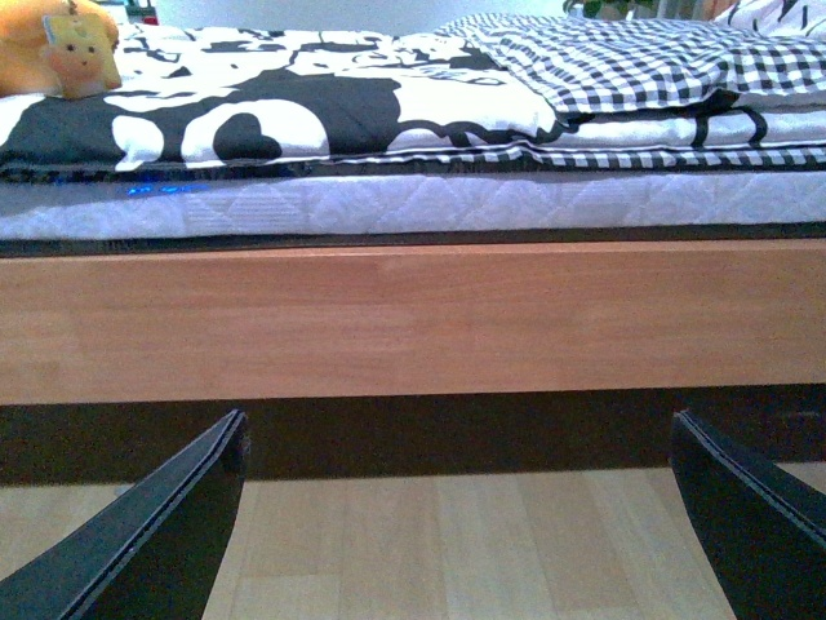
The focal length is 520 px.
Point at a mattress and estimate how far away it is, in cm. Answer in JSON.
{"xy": [518, 200], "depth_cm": 46.1}
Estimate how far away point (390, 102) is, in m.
0.45
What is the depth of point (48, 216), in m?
0.44
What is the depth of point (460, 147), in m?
0.44
